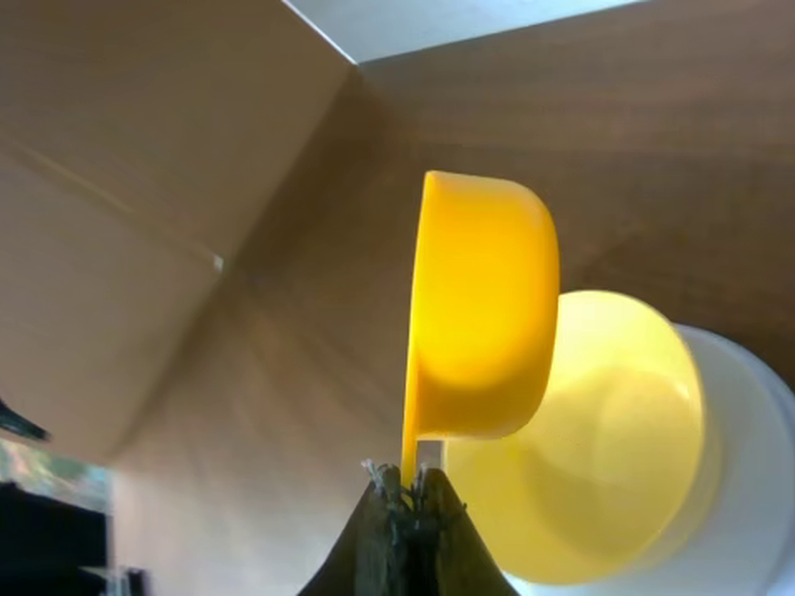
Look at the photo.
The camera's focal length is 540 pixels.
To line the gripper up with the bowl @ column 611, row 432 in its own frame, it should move 9 cm right and 9 cm down.
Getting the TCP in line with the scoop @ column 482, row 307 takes 1 cm right and 3 cm up.
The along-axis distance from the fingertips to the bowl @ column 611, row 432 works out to 13 cm.
